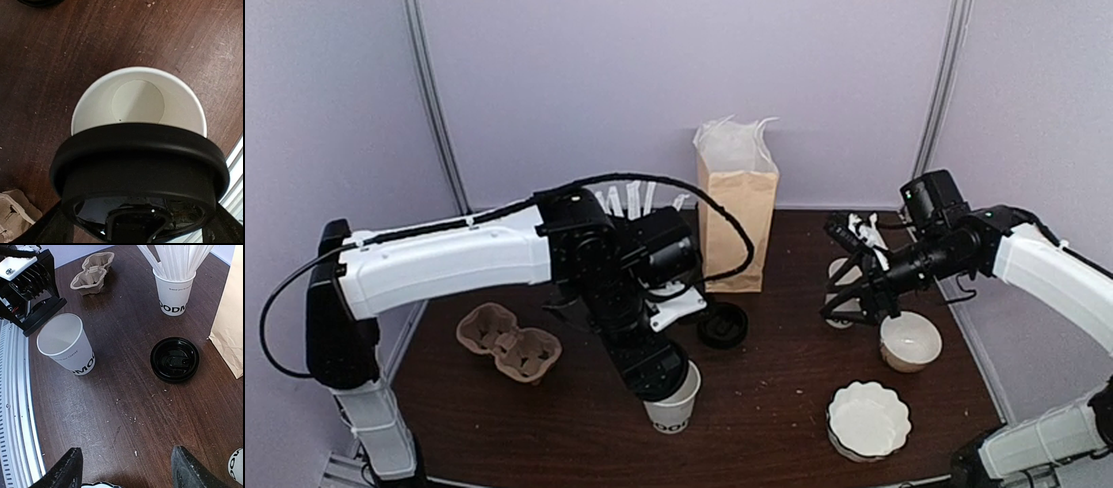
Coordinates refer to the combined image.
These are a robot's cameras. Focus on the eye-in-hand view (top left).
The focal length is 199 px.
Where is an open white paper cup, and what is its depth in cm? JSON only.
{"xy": [138, 100], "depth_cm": 20.5}
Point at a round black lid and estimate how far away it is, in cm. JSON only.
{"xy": [139, 160], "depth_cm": 6.2}
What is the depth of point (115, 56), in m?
0.218
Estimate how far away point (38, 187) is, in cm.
25.8
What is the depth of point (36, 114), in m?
0.233
